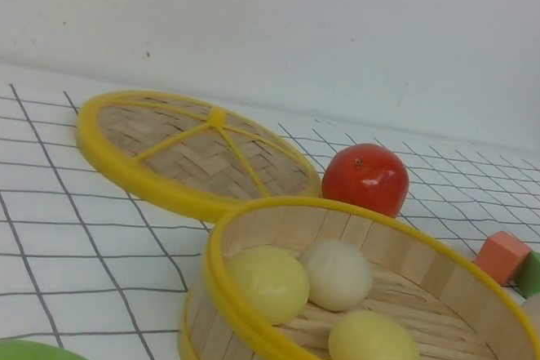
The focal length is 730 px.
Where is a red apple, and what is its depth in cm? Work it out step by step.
Location: (366, 176)
Endpoints: (329, 165), (408, 187)
Apparent size = √((408 − 329)² + (187 − 165)²) = 82 px
True size ≈ 7.3 cm
Distance = focal length × true size ÷ apparent size = 730 × 7.3 ÷ 82 = 65.0 cm
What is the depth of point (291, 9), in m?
0.792
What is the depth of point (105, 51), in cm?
72.2
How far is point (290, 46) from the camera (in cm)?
82.1
